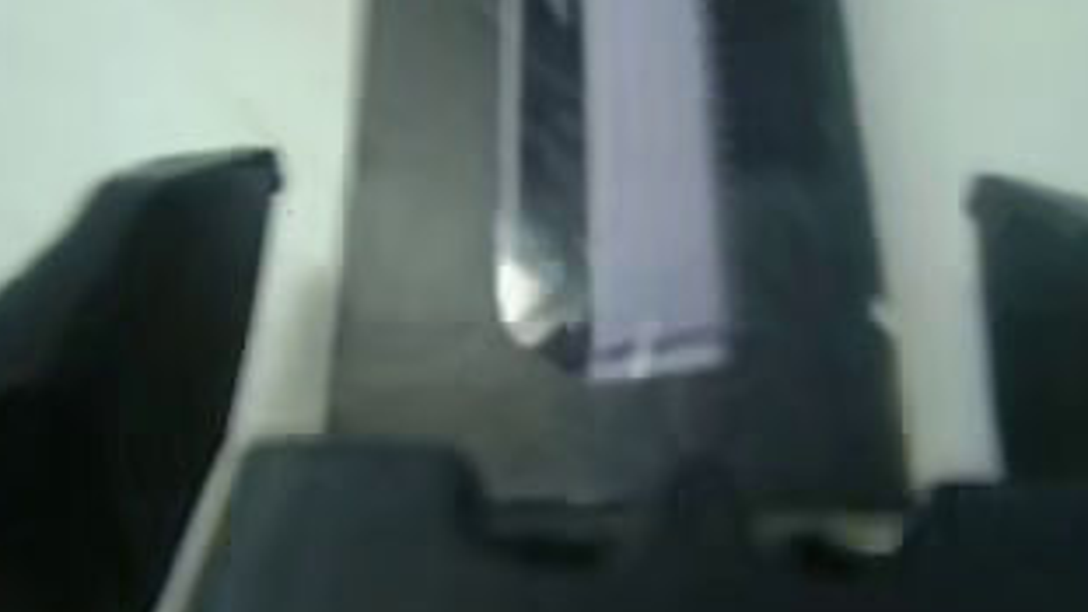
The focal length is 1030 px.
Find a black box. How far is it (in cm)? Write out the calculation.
Pixel: (613, 257)
Edge pixels: (362, 83), (852, 90)
Size in the image = √((852 - 362)² + (90 - 83)²) = 490 px
Actual size ≈ 5.2 cm
Depth = focal length · actual size / size in the image = 1030 · 5.2 / 490 = 10.9 cm
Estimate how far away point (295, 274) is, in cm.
12.9
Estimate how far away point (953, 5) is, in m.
0.149
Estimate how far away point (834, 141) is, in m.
0.108
